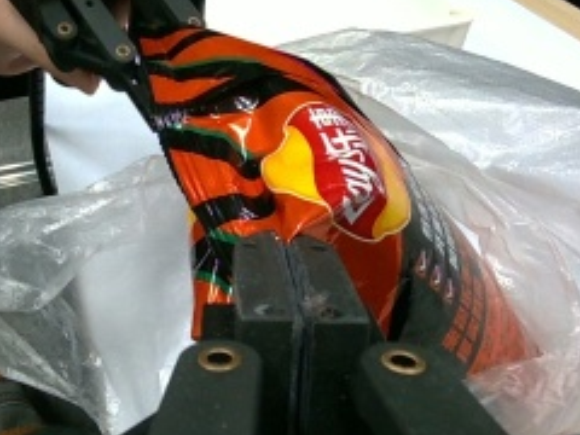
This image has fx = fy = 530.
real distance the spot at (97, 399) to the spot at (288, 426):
214 mm.
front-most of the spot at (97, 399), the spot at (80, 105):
The spot at (97, 399).
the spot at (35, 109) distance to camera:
407 mm.
